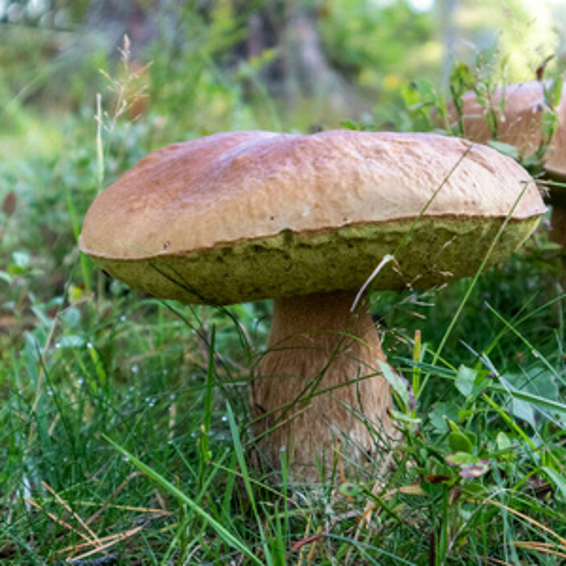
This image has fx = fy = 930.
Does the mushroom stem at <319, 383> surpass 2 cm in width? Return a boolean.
true
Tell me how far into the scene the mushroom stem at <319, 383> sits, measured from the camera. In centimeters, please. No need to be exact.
approx. 36 cm
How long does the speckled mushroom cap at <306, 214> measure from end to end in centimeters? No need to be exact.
approx. 15 cm
